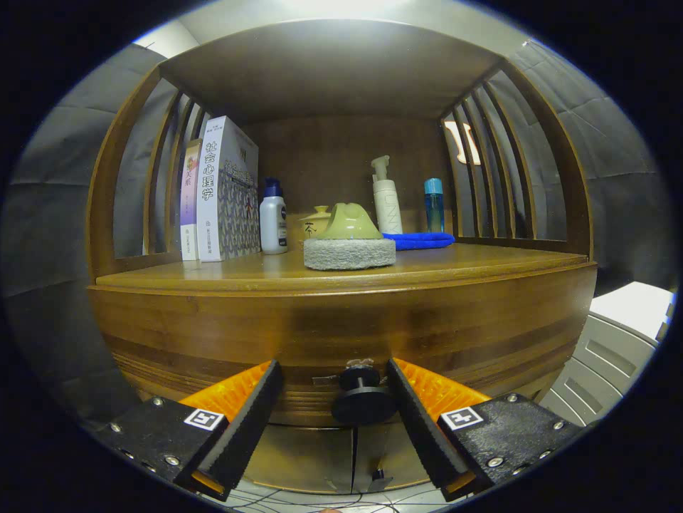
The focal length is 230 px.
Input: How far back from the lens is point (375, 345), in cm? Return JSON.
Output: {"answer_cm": 13.9}
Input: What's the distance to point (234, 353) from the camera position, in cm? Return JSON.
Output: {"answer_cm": 13.6}
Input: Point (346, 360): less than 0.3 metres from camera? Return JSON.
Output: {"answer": true}
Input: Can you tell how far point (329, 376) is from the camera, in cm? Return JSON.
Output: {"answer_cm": 13.9}
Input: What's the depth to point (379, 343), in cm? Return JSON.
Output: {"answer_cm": 13.9}
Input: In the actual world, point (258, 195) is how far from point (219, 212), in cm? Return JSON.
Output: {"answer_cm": 21.1}
